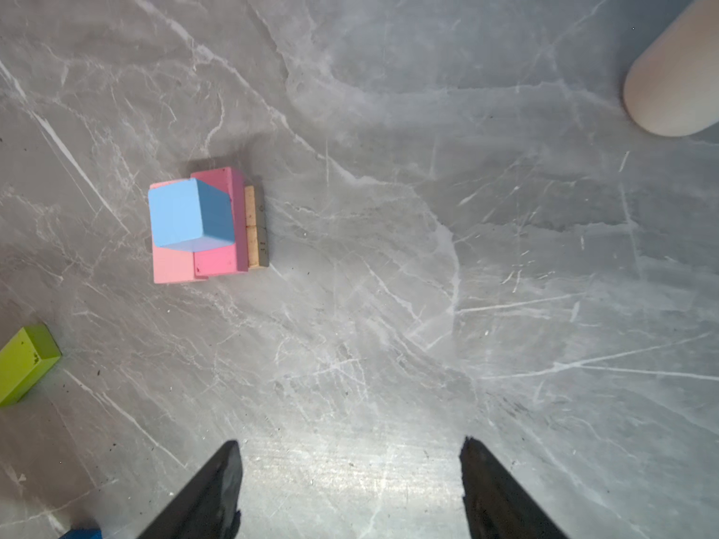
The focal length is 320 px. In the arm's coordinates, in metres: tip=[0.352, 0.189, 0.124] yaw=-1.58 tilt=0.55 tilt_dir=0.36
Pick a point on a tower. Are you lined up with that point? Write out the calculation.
Tower: pixel (203, 226)
Going straight down, the gripper lands at: (386, 368)
Offset right in the image ≈ -0.086 m
Offset up in the image ≈ 0.076 m
Image right, in the arm's axes = (cos(yaw), sin(yaw)) = (cos(-1.58), sin(-1.58)) = (-0.009, -1.000)
Image up, in the arm's axes = (-sin(yaw), cos(yaw)) = (1.000, -0.009)
Move = offset right * image right + offset up * image up = -0.086 * (-0.009, -1.000) + 0.076 * (1.000, -0.009) = (0.077, 0.085) m
New position = tip + move = (0.352, 0.189) + (0.077, 0.085) = (0.429, 0.274) m
Distance to move = sqrt(0.077^2 + 0.085^2) = 0.115 m
Lined up (within 0.02 m)? 0.115 >= 0.02, so no
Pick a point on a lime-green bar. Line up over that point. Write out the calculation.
Lime-green bar: pixel (19, 366)
Going straight down, the gripper lands at: (386, 368)
Offset right in the image ≈ -0.274 m
Offset up in the image ≈ -0.008 m
Image right, in the arm's axes = (cos(yaw), sin(yaw)) = (cos(-1.58), sin(-1.58)) = (-0.009, -1.000)
Image up, in the arm's axes = (-sin(yaw), cos(yaw)) = (1.000, -0.009)
Move = offset right * image right + offset up * image up = -0.274 * (-0.009, -1.000) + (-0.008) * (1.000, -0.009) = (-0.006, 0.274) m
New position = tip + move = (0.352, 0.189) + (-0.006, 0.274) = (0.346, 0.463) m
Distance to move = sqrt((-0.006)^2 + 0.274^2) = 0.274 m
Lined up to begin with (within 0.02 m)? 0.274 >= 0.02, so no
